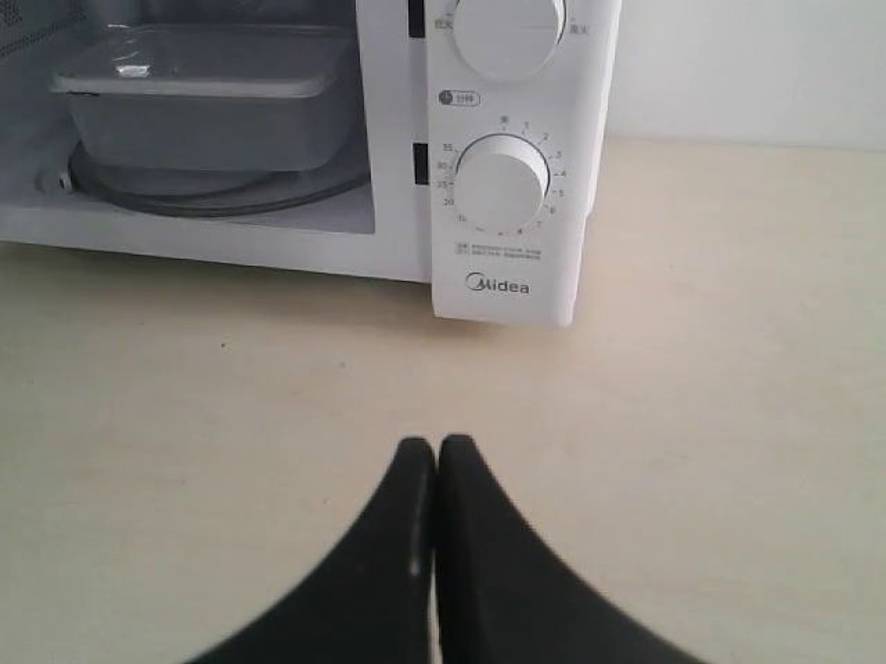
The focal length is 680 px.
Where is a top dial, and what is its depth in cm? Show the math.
Position in the image: (505, 38)
Endpoints: (456, 40), (558, 40)
Apparent size = 558 - 456 = 102 px
Actual size ≈ 4.3 cm
Distance = focal length * actual size / apparent size = 680 * 4.3 / 102 = 28.7 cm
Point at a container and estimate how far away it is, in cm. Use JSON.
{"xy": [186, 97], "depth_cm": 44.5}
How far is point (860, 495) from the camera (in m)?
0.318
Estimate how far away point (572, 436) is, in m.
0.351
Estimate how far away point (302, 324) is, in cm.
43.2
